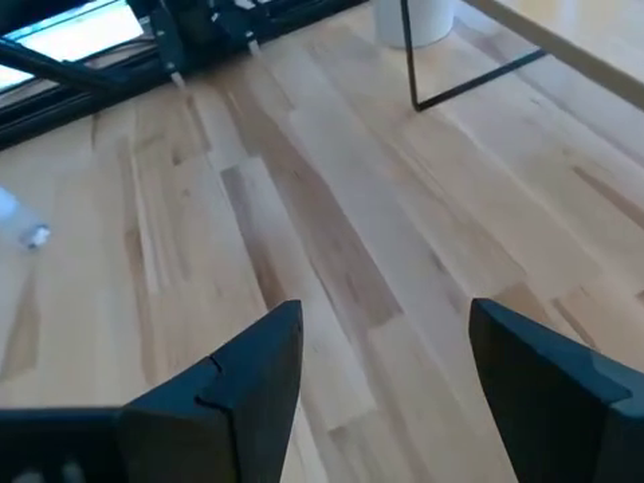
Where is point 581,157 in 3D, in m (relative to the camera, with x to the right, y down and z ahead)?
(0.211, -0.068, 0.340)

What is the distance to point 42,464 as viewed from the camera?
0.038 m

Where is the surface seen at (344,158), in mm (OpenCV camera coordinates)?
(22, -78, 412)

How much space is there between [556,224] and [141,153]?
16.85 inches

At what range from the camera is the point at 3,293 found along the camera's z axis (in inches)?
16.15

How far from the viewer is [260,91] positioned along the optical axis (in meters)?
0.519

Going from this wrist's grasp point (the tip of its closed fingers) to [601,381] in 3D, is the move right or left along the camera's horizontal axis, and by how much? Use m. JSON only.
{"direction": "right", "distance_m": 0.024}

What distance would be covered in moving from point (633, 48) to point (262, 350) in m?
0.220

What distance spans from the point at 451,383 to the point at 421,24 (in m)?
0.398

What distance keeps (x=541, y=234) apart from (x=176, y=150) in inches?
14.83

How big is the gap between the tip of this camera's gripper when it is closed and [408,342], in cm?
18.7

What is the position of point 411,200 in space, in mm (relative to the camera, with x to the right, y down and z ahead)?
(75, -34, 359)

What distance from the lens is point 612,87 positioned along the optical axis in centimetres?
19.0

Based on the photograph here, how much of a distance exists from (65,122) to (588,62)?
1.954 feet

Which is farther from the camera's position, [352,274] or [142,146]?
[142,146]

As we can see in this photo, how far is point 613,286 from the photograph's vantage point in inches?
10.70

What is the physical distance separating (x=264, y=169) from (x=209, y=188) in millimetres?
57

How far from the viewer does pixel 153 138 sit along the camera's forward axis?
0.511 meters

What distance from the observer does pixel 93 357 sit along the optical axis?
0.342 m

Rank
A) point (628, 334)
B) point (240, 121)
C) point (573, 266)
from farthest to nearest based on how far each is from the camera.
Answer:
point (240, 121) > point (573, 266) > point (628, 334)

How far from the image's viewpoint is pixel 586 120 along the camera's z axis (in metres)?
0.362

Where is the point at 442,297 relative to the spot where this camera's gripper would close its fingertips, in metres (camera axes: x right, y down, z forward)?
(0.066, 0.020, 0.190)

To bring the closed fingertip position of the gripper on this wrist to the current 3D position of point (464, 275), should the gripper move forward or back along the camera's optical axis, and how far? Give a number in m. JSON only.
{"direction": "forward", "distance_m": 0.195}

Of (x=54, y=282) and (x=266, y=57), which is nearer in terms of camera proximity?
(x=54, y=282)

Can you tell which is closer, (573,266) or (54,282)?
(573,266)

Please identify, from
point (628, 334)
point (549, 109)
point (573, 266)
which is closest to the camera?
point (628, 334)

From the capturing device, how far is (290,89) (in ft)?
1.668
